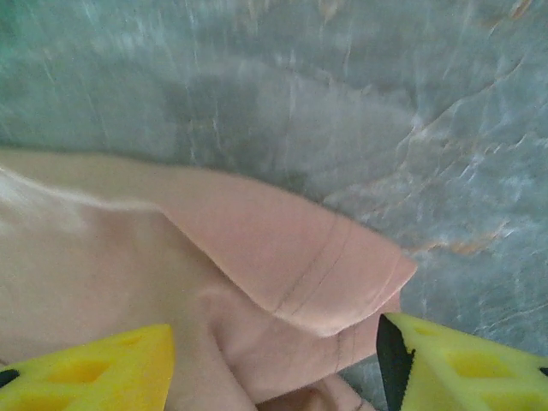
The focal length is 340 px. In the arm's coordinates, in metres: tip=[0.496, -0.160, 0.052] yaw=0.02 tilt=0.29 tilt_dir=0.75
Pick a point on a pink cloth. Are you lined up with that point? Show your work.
Pink cloth: at (272, 287)
Going straight down, the gripper lands at: (266, 310)
Gap right in the picture ≈ 0.003 m
Gap up in the picture ≈ 0.007 m
Picture right, in the arm's axes = (cos(yaw), sin(yaw)) = (cos(0.02), sin(0.02)) = (1.000, 0.020)
Picture up, in the arm's axes = (-sin(yaw), cos(yaw)) = (-0.020, 1.000)
Move = gap right * picture right + gap up * picture up = 0.003 * (1.000, 0.020) + 0.007 * (-0.020, 1.000) = (0.003, 0.007) m
Goal = tip + move = (0.496, -0.160) + (0.003, 0.007) = (0.499, -0.153) m
Length of the move = sqrt(0.003^2 + 0.007^2) = 0.008 m
Lined up (within 0.02 m)? 0.008 < 0.02, so yes
